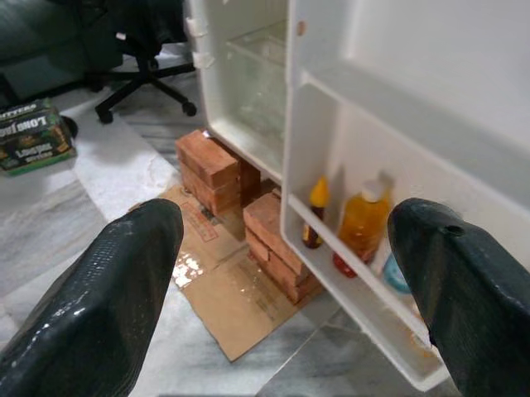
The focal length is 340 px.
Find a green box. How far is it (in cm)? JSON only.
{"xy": [32, 135], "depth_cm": 115.2}
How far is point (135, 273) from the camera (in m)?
0.067
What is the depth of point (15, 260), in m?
0.951
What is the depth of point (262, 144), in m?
0.900
